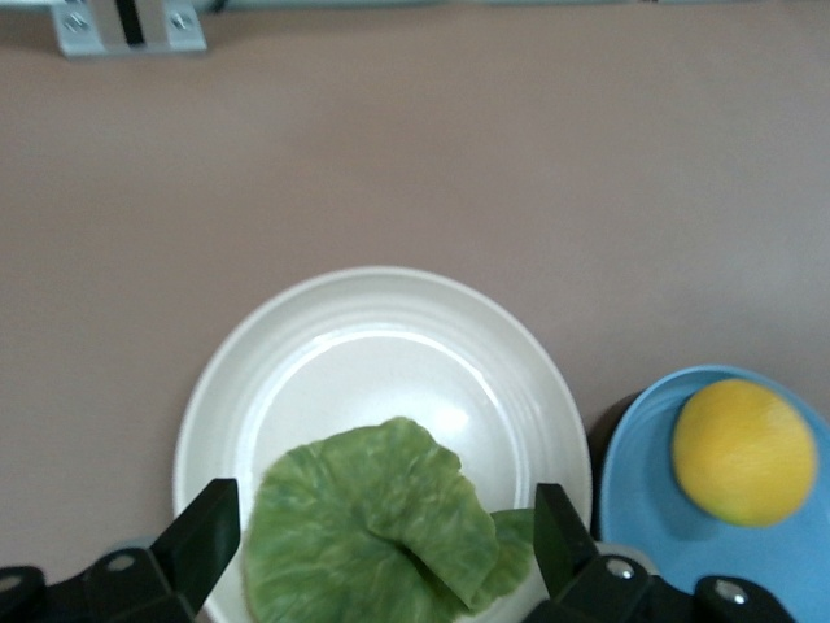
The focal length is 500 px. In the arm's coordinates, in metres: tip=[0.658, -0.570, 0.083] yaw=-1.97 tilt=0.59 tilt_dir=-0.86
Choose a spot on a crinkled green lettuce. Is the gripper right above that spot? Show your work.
Crinkled green lettuce: pixel (370, 531)
Spot straight below the gripper: (352, 519)
Error right in the image ≈ 0.009 m
Error up in the image ≈ -0.006 m
Image right, in the arm's axes = (cos(yaw), sin(yaw)) = (cos(-1.97), sin(-1.97)) = (-0.389, -0.921)
Image up, in the arm's axes = (-sin(yaw), cos(yaw)) = (0.921, -0.389)
Move = error right × image right + error up × image up = 0.009 × (-0.389, -0.921) + (-0.006) × (0.921, -0.389) = (-0.009, -0.006) m
New position = tip + move = (0.658, -0.570) + (-0.009, -0.006) = (0.649, -0.576) m
Length of the move = √((-0.009)² + (-0.006)²) = 0.011 m
Lined up (within 0.02 m)? 0.011 < 0.02, so yes
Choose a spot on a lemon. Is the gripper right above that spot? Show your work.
Lemon: pixel (745, 454)
Spot straight below the gripper: (352, 519)
Error right in the image ≈ 0.200 m
Error up in the image ≈ 0.028 m
Image right, in the arm's axes = (cos(yaw), sin(yaw)) = (cos(-1.97), sin(-1.97)) = (-0.389, -0.921)
Image up, in the arm's axes = (-sin(yaw), cos(yaw)) = (0.921, -0.389)
Move = error right × image right + error up × image up = 0.200 × (-0.389, -0.921) + 0.028 × (0.921, -0.389) = (-0.052, -0.195) m
New position = tip + move = (0.658, -0.570) + (-0.052, -0.195) = (0.606, -0.765) m
Length of the move = √((-0.052)² + (-0.195)²) = 0.202 m
Lined up (within 0.02 m)? 0.202 ≥ 0.02, so no
